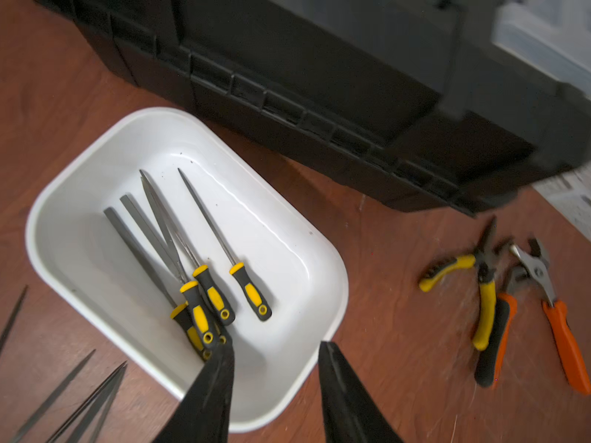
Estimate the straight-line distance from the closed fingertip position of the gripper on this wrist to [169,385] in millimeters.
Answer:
135

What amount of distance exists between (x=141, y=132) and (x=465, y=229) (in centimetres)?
40.2

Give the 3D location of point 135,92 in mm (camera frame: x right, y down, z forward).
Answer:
(-173, -130, 256)

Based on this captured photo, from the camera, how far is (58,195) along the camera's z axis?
7.12 inches

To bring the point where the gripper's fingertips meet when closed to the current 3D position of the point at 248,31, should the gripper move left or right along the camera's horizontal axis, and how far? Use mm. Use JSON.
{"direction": "left", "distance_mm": 21}

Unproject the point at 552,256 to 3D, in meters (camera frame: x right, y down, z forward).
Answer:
(0.378, 0.048, 0.391)

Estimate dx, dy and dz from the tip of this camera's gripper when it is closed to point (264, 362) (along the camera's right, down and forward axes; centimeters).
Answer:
(-2.7, 8.3, 15.5)

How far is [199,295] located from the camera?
234mm

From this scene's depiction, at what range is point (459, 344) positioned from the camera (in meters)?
0.327

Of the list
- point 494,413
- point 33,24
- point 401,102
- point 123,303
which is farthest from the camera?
point 494,413

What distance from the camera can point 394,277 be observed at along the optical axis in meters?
0.313

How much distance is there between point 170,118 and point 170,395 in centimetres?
24.3

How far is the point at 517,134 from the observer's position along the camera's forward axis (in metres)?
0.149

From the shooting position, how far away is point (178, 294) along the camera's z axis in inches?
9.51

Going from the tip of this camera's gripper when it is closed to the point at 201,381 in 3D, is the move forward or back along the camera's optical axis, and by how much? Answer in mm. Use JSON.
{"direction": "back", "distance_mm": 24}

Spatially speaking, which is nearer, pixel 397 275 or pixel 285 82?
pixel 285 82

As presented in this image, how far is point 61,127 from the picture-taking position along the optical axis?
0.234 metres

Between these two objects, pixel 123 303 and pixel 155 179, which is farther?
pixel 155 179

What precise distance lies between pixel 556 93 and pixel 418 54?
3.68 inches

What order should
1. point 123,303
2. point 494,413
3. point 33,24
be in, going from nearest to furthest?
point 123,303
point 33,24
point 494,413

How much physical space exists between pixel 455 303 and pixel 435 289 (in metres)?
0.034

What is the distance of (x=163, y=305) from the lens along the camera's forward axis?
0.774ft

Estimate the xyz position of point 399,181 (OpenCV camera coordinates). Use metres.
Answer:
(0.087, -0.032, 0.217)

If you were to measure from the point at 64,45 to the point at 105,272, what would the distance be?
227 mm

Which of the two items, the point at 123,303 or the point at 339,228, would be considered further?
the point at 339,228

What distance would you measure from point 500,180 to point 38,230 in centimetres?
33.9

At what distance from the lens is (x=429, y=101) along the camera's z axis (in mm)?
143
